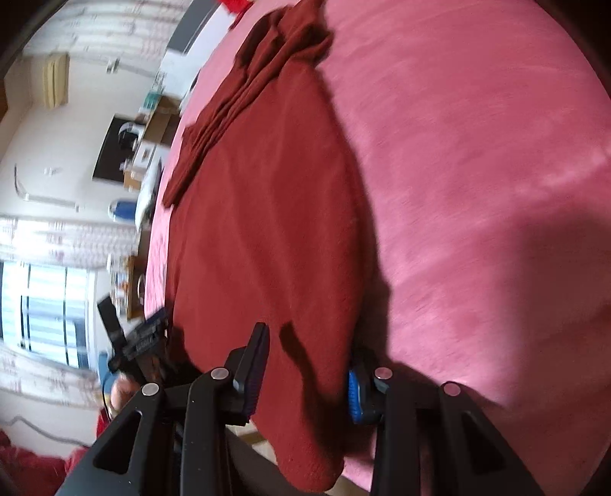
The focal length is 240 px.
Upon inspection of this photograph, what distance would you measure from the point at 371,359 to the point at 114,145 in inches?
105.23

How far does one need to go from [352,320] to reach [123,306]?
85.22 inches

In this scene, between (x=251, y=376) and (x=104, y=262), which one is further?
(x=104, y=262)

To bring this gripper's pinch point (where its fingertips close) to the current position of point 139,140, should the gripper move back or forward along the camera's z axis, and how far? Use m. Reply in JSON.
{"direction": "forward", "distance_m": 1.440}

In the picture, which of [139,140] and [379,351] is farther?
[139,140]

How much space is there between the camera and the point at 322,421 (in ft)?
0.313

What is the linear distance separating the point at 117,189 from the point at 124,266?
0.908 meters

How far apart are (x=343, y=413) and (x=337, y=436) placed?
15mm

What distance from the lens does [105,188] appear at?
1.664 meters

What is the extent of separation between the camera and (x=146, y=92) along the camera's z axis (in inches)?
59.52

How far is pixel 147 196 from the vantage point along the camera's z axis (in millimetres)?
1235

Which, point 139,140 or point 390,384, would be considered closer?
point 390,384

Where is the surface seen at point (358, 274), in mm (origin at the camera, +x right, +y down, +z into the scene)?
(25, 3, 101)

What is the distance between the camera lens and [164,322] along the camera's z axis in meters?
0.314

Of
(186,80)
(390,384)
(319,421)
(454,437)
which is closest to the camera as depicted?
(454,437)

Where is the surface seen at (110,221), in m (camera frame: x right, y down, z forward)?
(-1.700, -0.402, 1.602)

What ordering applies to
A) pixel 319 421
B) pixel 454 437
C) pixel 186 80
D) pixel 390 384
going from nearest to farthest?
pixel 454 437 < pixel 390 384 < pixel 319 421 < pixel 186 80

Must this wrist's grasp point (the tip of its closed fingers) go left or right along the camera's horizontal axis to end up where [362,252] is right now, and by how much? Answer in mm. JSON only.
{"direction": "right", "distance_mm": 27}

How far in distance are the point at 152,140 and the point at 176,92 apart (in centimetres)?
54.4

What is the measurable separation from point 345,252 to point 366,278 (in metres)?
0.015

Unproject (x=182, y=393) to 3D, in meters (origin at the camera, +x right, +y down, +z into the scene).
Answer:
(-0.042, 0.045, 0.069)

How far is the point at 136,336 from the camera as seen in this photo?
0.279 m

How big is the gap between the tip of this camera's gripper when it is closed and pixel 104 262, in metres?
2.164

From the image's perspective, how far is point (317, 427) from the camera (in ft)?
0.313

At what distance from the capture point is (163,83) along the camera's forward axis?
4.689 feet

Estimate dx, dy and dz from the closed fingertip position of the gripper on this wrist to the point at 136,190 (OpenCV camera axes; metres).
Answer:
(-1.600, -0.777, 1.706)

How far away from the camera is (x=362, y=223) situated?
0.343 feet
